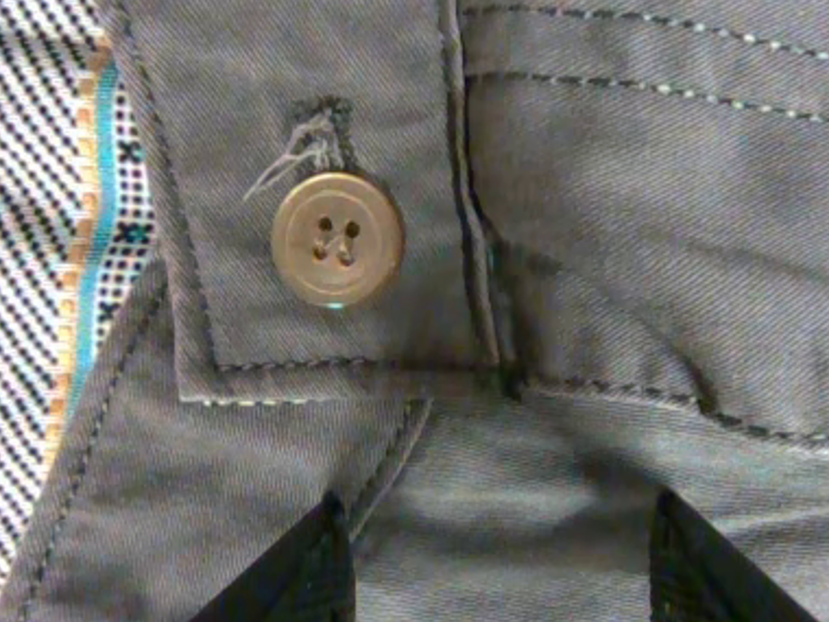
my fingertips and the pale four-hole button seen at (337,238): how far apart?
4.5 cm
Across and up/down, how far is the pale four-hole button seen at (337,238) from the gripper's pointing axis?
left: 2.1 cm, up: 3.7 cm
